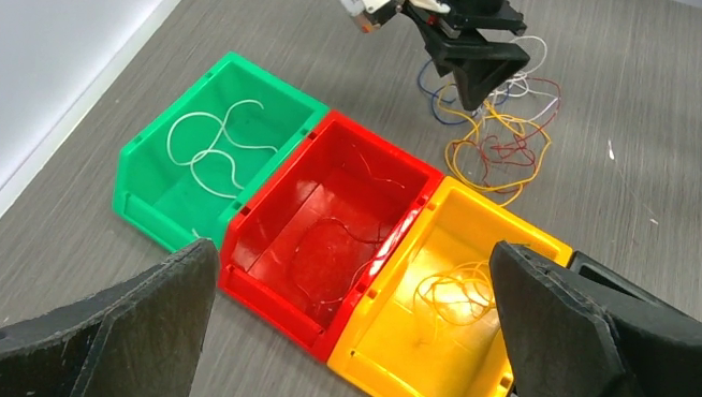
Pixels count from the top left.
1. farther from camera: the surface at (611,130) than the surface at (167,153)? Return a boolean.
true
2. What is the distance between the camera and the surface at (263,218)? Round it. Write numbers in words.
forty centimetres
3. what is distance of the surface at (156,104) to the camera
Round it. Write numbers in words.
fifty-two centimetres
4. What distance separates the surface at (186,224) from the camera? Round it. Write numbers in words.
forty-six centimetres
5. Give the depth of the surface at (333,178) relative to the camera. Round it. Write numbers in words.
forty-eight centimetres
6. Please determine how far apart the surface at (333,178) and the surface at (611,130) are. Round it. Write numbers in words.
thirty-two centimetres
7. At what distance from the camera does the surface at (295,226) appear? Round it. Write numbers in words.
forty-six centimetres
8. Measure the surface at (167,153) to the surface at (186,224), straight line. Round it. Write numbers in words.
seven centimetres
